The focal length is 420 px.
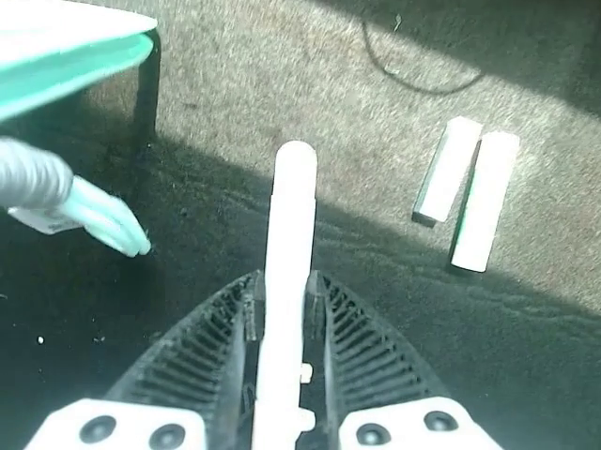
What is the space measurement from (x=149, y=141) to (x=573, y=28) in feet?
0.91

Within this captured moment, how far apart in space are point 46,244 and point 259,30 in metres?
0.18

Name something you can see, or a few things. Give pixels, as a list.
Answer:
- thin dark wire (414, 88)
- white pen (289, 216)
- strap (103, 217)

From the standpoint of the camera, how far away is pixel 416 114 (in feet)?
0.88

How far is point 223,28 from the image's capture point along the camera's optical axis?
26.2 centimetres

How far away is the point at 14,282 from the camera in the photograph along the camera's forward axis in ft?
0.85

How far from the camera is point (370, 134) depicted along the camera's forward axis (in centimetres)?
26.8

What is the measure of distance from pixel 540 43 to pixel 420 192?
0.12 m

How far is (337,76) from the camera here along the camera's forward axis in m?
0.27

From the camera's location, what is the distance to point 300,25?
0.26 metres

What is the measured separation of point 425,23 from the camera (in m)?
0.27

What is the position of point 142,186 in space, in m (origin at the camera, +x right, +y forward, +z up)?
(-0.104, 0.262, 0.024)

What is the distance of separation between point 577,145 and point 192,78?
0.814 ft

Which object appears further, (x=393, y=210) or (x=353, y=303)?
(x=393, y=210)

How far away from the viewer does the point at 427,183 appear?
0.27 metres

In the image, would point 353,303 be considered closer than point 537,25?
Yes

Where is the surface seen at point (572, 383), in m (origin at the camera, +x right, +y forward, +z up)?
(0.173, 0.281, -0.105)
